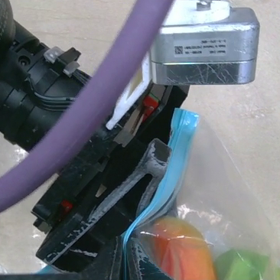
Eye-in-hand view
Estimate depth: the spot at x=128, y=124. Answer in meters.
0.156 m
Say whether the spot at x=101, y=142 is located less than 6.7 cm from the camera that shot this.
No
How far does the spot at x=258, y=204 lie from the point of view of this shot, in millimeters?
279 mm
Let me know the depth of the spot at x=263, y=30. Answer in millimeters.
311 mm
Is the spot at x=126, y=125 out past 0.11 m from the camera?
Yes
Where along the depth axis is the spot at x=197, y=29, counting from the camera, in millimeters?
131 mm
